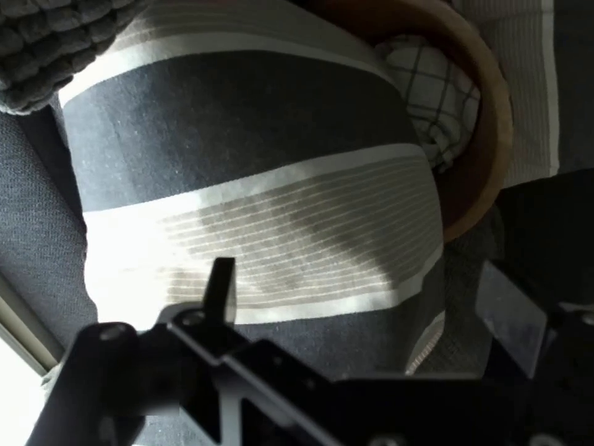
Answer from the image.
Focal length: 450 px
Does pixel 379,187 or the checked cloth at 437,100 sit farther from the camera? Answer: Between pixel 379,187 and the checked cloth at 437,100, the more distant from the lens is the checked cloth at 437,100.
How far apart, point to point, are pixel 284,332 and the checked cloth at 437,100 in cm? Answer: Going straight from pixel 284,332 to the checked cloth at 437,100 covers 38.2 cm.
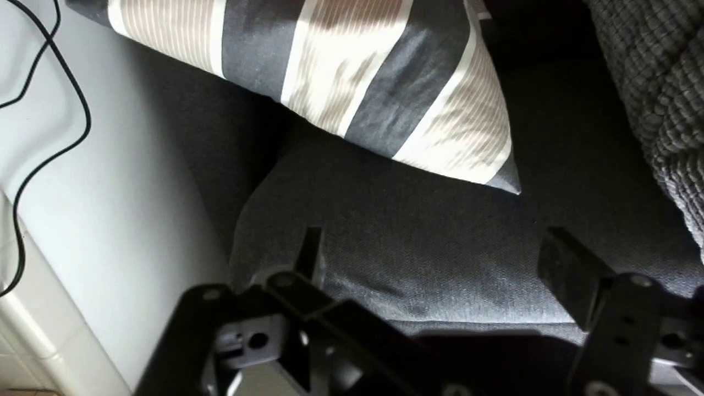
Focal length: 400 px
Does the striped pillow at 352,66 or the white wall at 132,198 sit farther from the camera? Answer: Between the striped pillow at 352,66 and the white wall at 132,198, the more distant from the lens is the white wall.
How far apart, point to point, are pixel 73,314 and pixel 67,165 in cm? Answer: Going straight from pixel 73,314 to pixel 67,165 covers 22.0 cm.
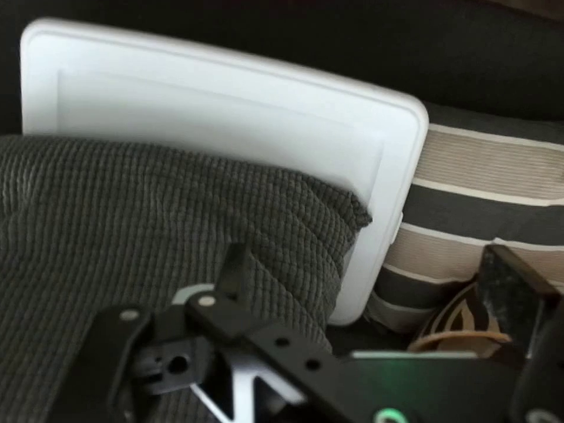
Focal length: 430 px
How far apart, point to point, are the white panel at 208,111 and the flat striped pillow at 525,218 in cm? Answer: Going straight from the white panel at 208,111 to the flat striped pillow at 525,218 covers 49.2 cm.
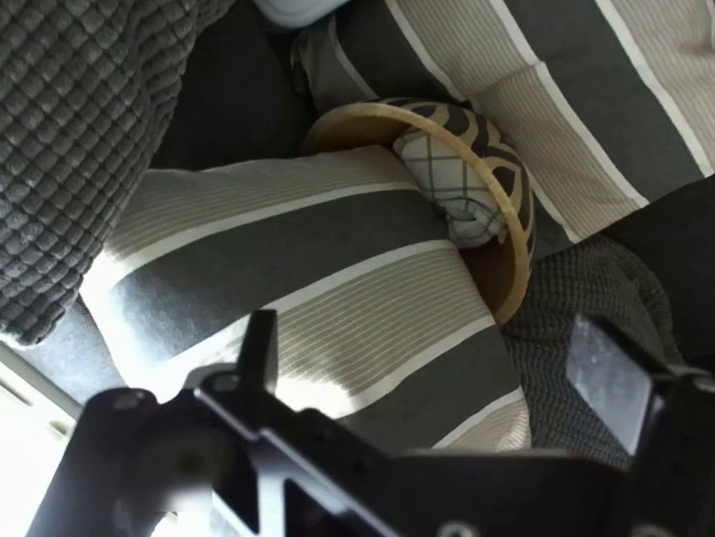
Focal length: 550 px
How far apart, point to point, are pixel 217,182 and the patterned basket at 513,195 in cm? Answer: Going straight from pixel 217,182 to the patterned basket at 513,195 covers 27.4 cm.
